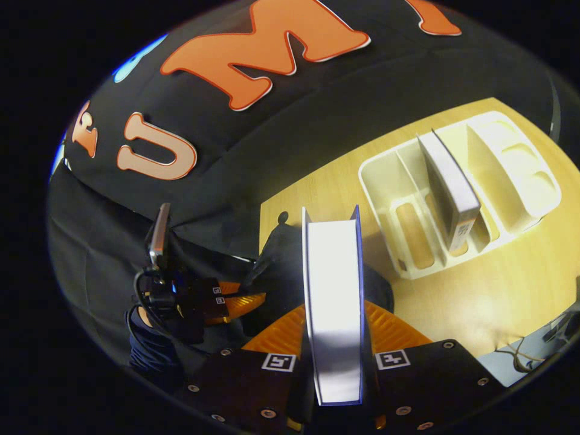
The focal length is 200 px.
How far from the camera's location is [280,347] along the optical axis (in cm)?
8.3

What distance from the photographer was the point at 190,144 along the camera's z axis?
43.8cm

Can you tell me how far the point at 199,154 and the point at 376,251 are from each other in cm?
57.0

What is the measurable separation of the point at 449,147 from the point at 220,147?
0.556 m

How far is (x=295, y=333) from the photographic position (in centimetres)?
9.8

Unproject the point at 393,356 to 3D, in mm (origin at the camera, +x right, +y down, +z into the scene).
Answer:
(42, 73, 56)

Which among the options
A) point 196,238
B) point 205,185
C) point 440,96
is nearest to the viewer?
point 440,96

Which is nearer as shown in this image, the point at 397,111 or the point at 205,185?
the point at 397,111

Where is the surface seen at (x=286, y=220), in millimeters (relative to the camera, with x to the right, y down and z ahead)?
(-13, 11, 704)

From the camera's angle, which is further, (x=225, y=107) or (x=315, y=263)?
(x=225, y=107)

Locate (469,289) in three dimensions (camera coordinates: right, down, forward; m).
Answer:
(0.377, 0.179, 0.249)

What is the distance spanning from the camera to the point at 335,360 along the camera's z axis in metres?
0.096

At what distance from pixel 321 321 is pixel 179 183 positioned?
2.165ft

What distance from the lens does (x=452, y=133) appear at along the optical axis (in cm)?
22.8

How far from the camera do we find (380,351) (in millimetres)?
67

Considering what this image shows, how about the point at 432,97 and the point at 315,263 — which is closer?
the point at 315,263

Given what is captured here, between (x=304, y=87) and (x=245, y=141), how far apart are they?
0.734 ft

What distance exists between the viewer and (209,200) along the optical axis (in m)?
0.731

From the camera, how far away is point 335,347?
0.100m

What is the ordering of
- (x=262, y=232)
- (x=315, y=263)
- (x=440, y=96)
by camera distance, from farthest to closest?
(x=262, y=232)
(x=440, y=96)
(x=315, y=263)

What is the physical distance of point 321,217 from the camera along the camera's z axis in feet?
1.971

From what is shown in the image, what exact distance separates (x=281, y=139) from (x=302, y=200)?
0.265m

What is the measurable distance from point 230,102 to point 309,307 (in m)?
0.452
